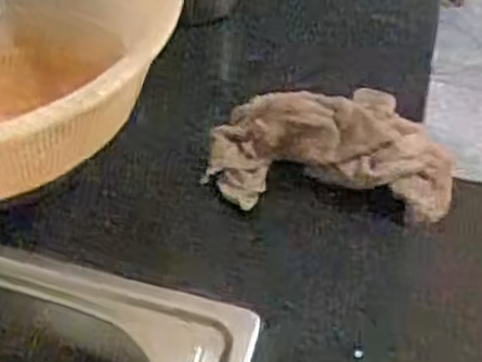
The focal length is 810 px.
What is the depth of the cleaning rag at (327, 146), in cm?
64.8
